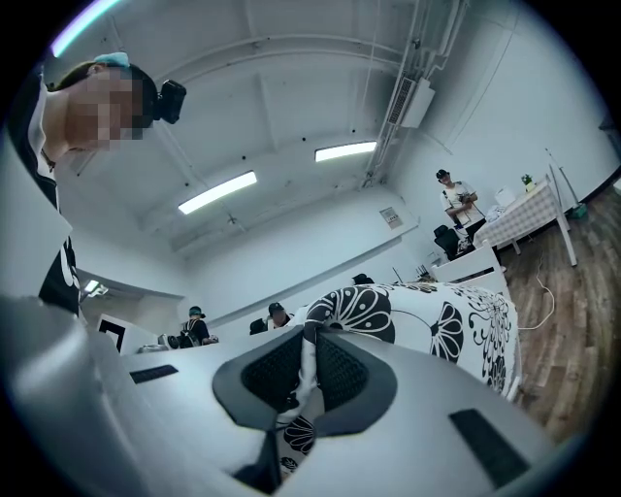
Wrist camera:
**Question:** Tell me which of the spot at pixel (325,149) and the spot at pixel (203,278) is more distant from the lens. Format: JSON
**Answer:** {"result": "spot at pixel (203,278)"}

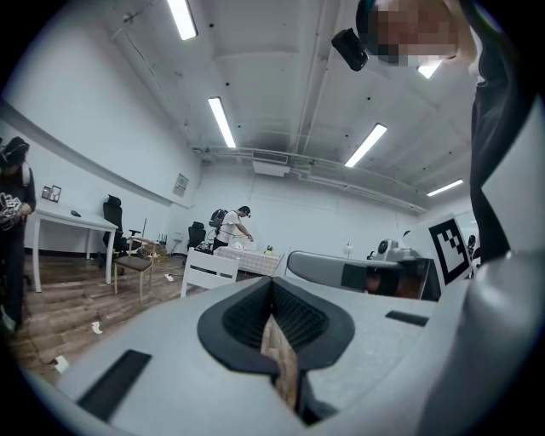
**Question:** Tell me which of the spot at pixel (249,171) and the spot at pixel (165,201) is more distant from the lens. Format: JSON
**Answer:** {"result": "spot at pixel (249,171)"}

